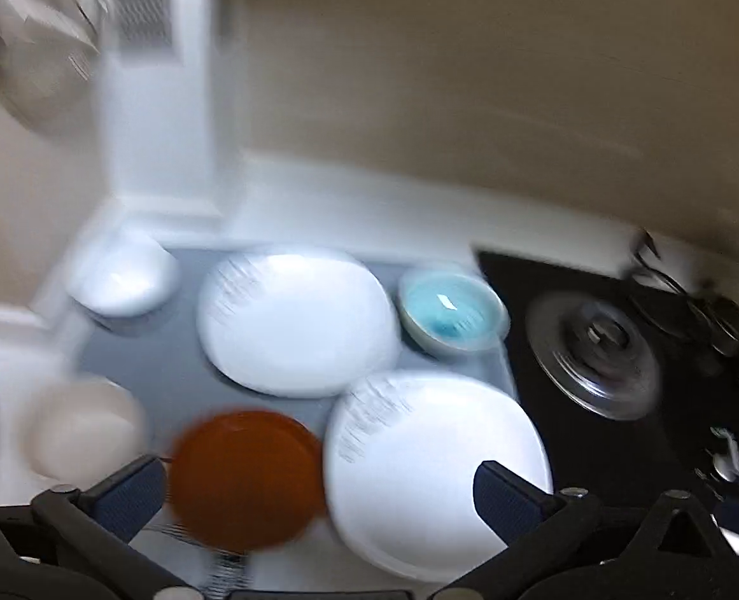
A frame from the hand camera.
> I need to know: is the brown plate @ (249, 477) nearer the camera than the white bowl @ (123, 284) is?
yes
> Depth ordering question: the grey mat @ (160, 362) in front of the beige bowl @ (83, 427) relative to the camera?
no
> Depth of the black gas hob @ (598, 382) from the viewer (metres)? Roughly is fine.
It's 0.53 m away.
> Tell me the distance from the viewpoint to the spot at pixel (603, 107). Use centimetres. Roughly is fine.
It's roughly 62 cm from the lens.
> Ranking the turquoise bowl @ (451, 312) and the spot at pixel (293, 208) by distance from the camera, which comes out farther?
The spot at pixel (293, 208) sits farther back.
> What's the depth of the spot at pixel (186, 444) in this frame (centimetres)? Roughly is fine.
Close to 39 cm.
